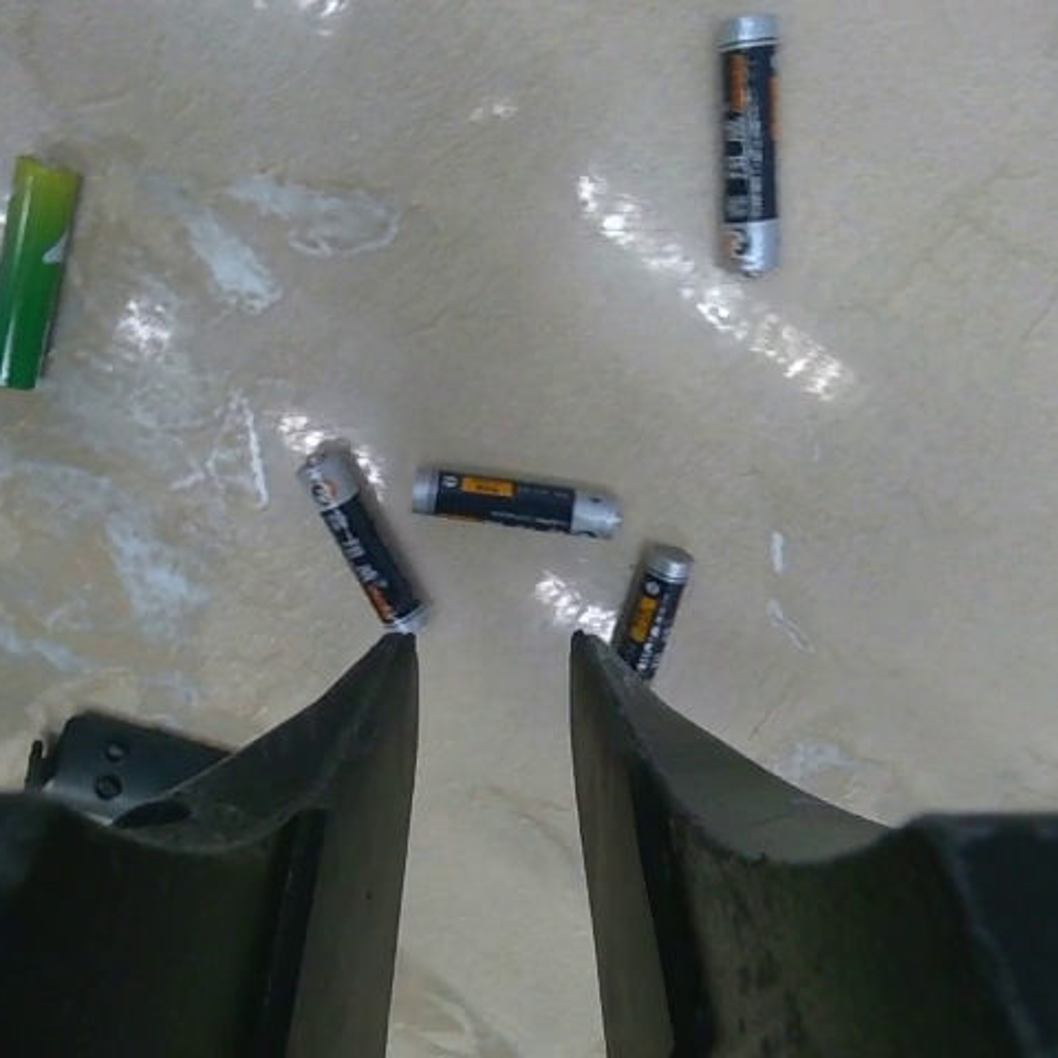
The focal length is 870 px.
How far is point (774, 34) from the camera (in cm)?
14.7
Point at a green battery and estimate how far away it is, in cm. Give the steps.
Location: (45, 188)
Edge pixels: (7, 387), (49, 166)
Apparent size = √((49 - 7)² + (387 - 166)²) = 225 px
Actual size ≈ 4.2 cm
Depth = focal length × actual size / apparent size = 870 × 4.2 / 225 = 16.2 cm
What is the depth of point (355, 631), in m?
0.197
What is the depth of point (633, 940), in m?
0.074
